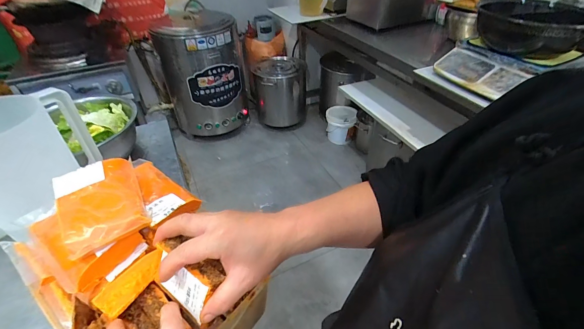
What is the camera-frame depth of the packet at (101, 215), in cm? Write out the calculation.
Edge pixels: (57, 220), (140, 189)
Real size across the view ≈ 10.9 cm
Size in pixels = √((140 - 57)² + (220 - 189)²) = 89 px
Focal length ≈ 290 px
Depth = focal length × real size / size in pixels = 290 × 10.9 / 89 = 35.5 cm
